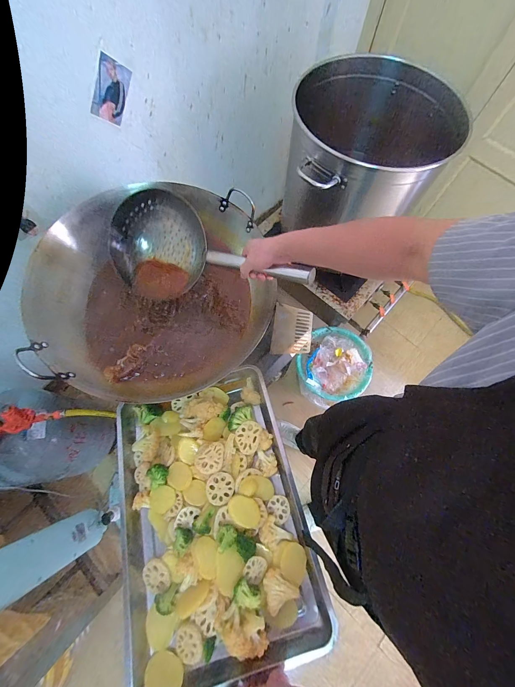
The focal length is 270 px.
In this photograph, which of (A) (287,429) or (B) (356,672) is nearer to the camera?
(B) (356,672)

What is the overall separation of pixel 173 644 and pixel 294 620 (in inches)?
8.82

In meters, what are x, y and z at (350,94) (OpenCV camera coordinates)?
(0.301, -0.807, 0.876)

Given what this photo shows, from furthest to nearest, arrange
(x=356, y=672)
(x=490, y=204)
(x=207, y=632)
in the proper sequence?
(x=490, y=204), (x=207, y=632), (x=356, y=672)

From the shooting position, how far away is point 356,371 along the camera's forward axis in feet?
3.56

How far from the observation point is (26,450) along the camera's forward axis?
715 millimetres

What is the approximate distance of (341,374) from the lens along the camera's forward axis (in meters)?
1.09

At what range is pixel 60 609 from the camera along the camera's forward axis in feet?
2.48

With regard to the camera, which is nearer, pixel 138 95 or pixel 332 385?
pixel 138 95

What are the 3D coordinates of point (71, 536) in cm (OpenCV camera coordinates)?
(-38.8, 40.3, 56.5)

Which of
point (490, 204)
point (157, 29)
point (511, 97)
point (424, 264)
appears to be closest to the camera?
point (424, 264)

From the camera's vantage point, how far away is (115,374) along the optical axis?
1.961ft

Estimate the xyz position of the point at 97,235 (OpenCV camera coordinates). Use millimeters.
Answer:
(-342, -231, 578)

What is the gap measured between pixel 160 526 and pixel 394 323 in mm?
1352

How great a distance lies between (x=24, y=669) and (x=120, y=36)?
1.42 m

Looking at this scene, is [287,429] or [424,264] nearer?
[424,264]

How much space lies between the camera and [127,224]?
641 mm

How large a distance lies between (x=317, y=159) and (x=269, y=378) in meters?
0.62

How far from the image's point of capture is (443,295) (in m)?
0.30

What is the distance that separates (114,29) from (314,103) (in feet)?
2.03

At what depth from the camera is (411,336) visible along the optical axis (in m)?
1.42

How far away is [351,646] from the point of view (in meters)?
0.46

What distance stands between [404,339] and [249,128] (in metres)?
1.22
